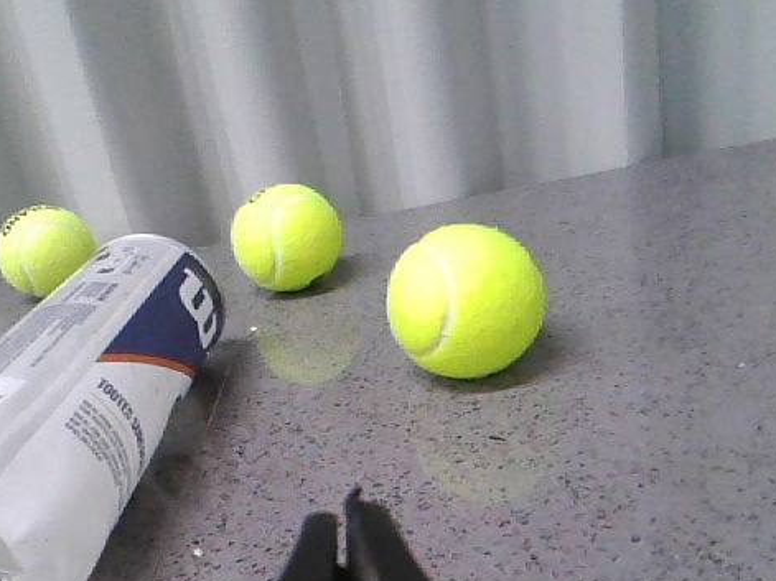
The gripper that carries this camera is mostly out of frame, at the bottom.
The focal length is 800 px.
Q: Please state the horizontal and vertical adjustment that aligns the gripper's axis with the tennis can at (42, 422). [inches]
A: 3.7 to the left / 1.6 down
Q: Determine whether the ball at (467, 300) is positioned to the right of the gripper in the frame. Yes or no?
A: Yes
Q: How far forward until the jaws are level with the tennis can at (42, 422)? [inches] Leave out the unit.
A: 5.2
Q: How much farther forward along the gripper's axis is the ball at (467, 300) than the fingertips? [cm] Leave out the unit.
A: 20.2
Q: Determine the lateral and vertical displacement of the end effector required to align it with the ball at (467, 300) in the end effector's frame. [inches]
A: 2.0 to the right / 0.9 down
